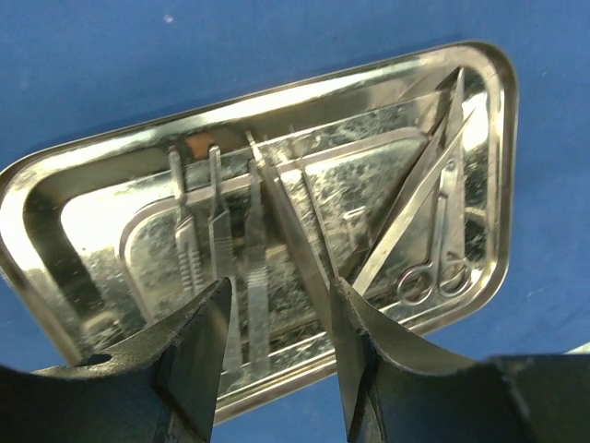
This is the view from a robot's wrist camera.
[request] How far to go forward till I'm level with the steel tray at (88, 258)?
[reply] About 1.5 cm
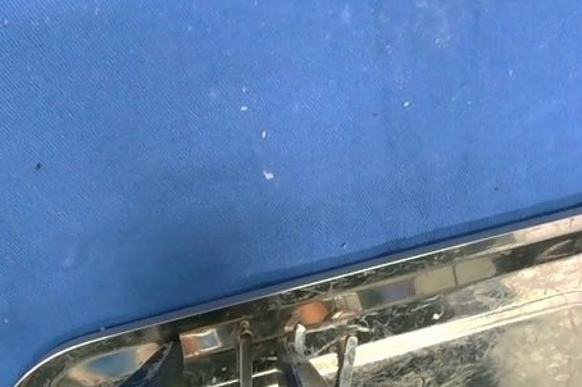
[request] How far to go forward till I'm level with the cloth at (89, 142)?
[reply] About 2.2 cm
